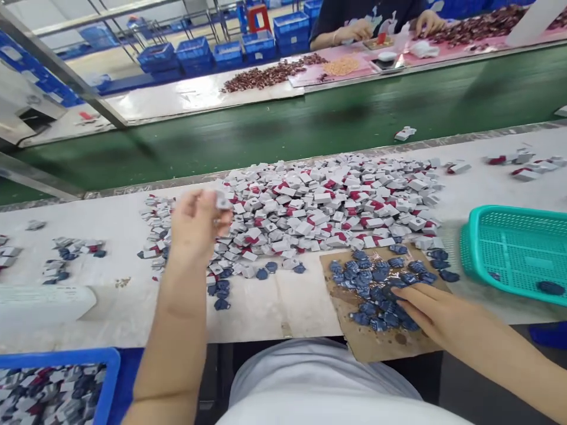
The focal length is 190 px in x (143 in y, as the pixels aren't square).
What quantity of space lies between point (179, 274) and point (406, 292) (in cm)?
26.5

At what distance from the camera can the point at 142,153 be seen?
74.9 cm

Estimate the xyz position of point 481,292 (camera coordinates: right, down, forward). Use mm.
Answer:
(276, 150, 285)

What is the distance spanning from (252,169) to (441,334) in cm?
38.9

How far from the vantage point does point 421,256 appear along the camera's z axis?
12.24 inches

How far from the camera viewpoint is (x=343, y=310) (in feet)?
0.894

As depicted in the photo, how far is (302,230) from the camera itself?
28.3 centimetres

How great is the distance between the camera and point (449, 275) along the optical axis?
0.289 meters

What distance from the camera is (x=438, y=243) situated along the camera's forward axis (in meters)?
0.310

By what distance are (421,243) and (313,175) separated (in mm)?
221

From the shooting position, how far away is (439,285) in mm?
287

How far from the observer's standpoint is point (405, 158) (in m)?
0.412

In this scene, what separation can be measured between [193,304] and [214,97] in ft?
3.013

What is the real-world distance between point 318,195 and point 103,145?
0.948m

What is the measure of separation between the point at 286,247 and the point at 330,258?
0.085m

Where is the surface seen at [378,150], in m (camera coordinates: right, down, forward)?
(0.215, -0.190, 0.453)

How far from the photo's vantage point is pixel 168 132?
2.329 feet

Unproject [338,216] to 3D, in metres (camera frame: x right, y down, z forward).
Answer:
(0.092, 0.010, 0.327)
